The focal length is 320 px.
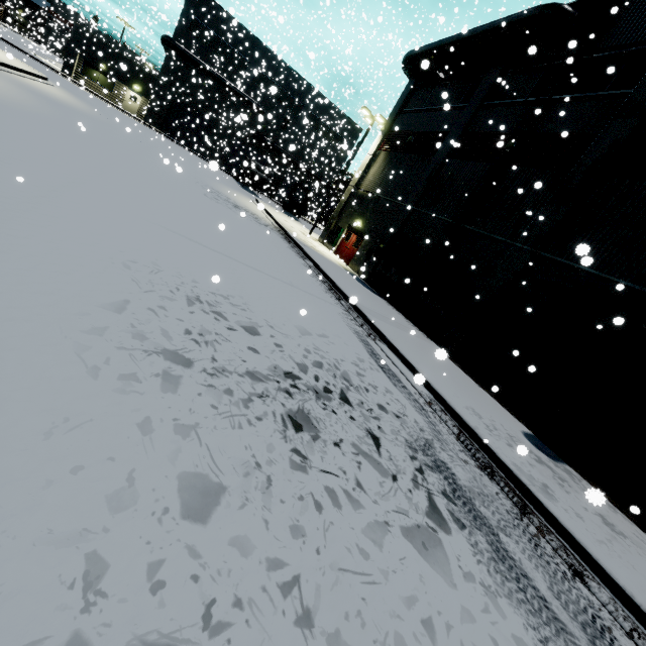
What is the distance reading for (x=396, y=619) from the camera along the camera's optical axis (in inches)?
102

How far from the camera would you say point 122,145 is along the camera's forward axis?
15828 millimetres

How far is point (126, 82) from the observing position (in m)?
36.6

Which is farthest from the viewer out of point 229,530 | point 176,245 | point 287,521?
point 176,245

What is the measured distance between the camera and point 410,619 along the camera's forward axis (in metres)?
2.67

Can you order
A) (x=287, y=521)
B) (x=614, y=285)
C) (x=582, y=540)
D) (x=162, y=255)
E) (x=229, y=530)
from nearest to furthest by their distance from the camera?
(x=229, y=530) → (x=287, y=521) → (x=582, y=540) → (x=162, y=255) → (x=614, y=285)

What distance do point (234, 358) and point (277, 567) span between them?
273 cm

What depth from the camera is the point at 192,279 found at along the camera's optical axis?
6.32 metres

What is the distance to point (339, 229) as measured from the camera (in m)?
24.2

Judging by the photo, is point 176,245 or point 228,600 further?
point 176,245

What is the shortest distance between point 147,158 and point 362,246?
42.6ft

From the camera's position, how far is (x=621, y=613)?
14.0ft

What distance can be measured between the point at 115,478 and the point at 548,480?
7.74 m

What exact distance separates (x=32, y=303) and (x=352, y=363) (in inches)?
210

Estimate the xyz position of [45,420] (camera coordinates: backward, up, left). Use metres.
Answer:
(-2.45, -0.74, 2.10)

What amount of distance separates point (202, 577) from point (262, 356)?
3.24m

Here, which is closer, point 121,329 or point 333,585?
point 333,585

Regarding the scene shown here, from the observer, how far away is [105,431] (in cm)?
264

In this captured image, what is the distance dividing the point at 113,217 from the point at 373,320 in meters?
7.63

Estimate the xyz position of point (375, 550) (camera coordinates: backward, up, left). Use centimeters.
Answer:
(-308, -217, -51)

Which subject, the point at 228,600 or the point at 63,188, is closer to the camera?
the point at 228,600

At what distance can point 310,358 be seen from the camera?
19.9 ft

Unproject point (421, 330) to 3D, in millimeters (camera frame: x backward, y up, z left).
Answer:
(-14883, -349, -4535)
